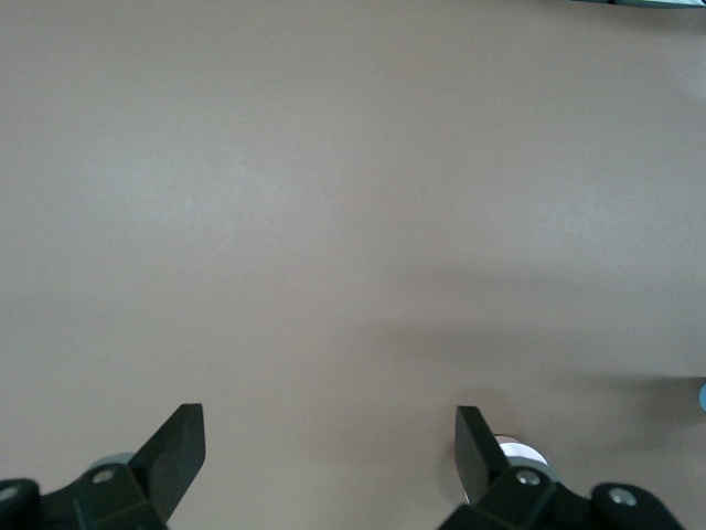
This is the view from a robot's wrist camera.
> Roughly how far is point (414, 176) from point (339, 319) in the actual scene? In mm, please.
222
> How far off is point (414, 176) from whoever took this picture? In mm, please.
579
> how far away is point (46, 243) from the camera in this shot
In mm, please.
581
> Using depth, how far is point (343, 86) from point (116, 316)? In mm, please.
443
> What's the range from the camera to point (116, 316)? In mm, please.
591
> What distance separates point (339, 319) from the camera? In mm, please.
596
